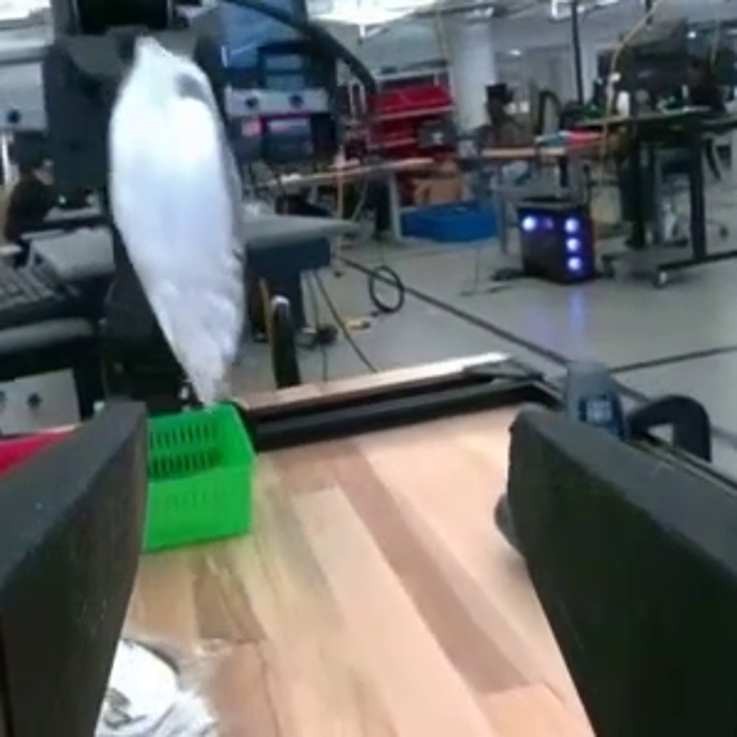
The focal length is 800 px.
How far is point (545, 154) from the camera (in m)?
5.076
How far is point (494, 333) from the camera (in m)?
4.138
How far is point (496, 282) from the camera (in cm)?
522.4
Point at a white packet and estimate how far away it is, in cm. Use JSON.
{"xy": [171, 161], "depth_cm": 23.3}
